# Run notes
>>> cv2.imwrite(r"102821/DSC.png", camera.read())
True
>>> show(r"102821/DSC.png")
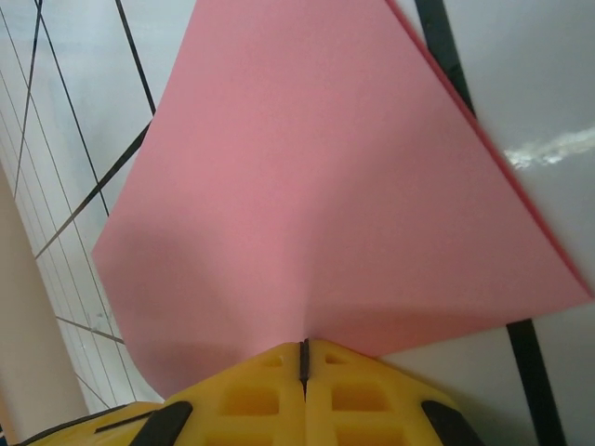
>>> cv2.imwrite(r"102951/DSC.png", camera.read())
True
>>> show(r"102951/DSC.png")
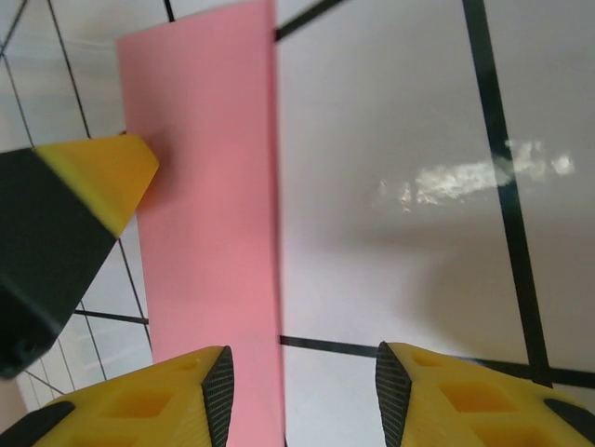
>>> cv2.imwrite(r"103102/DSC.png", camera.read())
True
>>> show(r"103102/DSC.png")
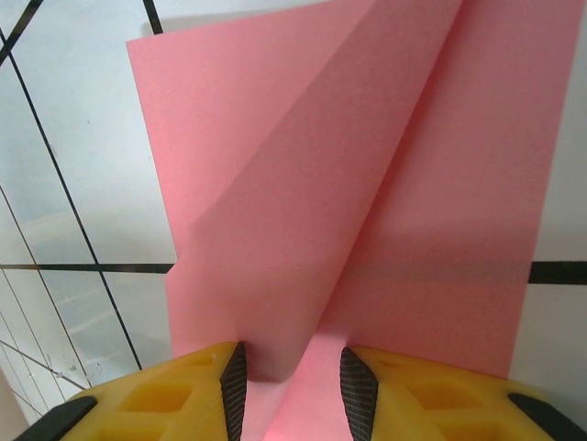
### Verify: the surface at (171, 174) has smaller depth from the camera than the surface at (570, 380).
No.

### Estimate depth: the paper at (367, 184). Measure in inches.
Estimated at 2.5 inches.

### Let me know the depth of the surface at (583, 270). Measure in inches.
I'd say 1.9 inches.

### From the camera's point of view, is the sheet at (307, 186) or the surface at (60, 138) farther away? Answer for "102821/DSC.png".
The surface at (60, 138) is the farther one.

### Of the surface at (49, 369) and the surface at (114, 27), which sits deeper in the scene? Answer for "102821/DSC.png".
I think the surface at (49, 369).

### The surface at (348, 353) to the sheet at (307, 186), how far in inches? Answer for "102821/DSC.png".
That's roughly 1.5 inches.

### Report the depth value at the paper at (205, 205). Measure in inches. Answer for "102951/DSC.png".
Maybe 5.9 inches.

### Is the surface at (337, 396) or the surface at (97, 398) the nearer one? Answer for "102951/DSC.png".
The surface at (97, 398) is in front.

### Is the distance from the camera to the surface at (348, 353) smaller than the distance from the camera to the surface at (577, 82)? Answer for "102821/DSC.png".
No.

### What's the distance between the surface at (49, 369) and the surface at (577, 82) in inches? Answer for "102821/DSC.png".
I'd say 30.2 inches.

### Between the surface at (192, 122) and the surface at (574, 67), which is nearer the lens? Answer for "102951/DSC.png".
It looks like the surface at (574, 67) is nearer.

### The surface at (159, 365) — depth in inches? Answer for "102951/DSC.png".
3.1 inches, roughly.

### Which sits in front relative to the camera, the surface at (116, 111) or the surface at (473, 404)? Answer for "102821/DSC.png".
The surface at (473, 404) is nearer the lens.

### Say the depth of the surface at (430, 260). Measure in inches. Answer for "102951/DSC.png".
Around 3.7 inches.

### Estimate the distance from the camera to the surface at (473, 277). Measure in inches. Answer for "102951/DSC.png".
3.5 inches or so.

